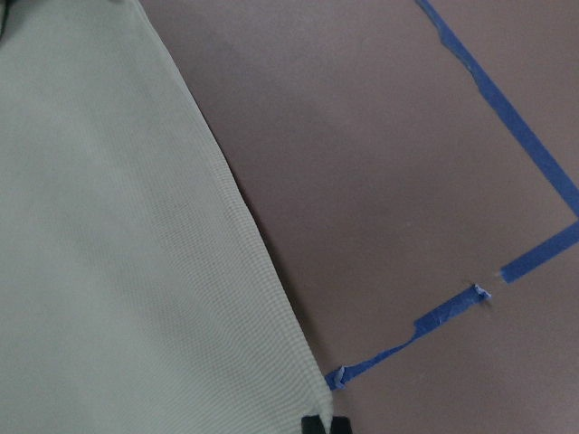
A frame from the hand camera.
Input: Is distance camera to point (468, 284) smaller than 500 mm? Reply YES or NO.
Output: YES
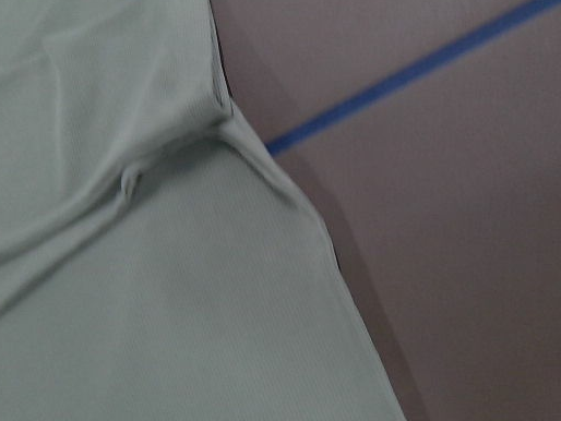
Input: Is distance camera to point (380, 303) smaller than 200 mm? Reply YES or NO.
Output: NO
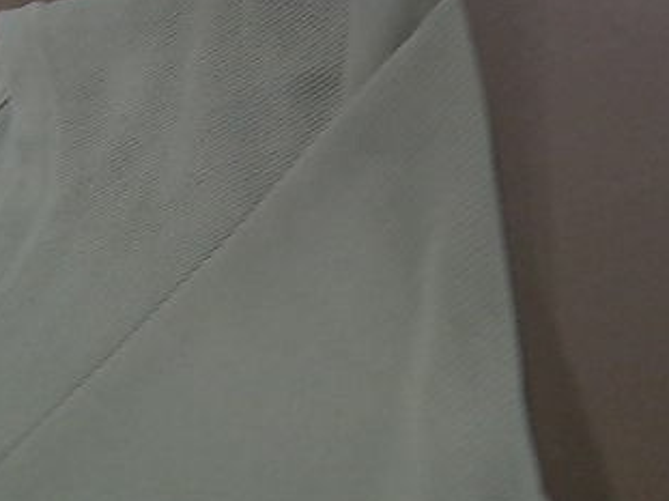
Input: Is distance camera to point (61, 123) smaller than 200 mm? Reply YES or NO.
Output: NO
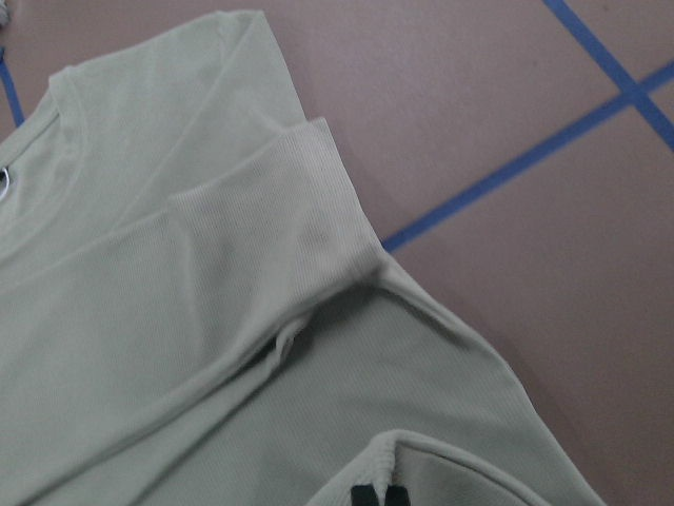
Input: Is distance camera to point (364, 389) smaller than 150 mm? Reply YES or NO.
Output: NO
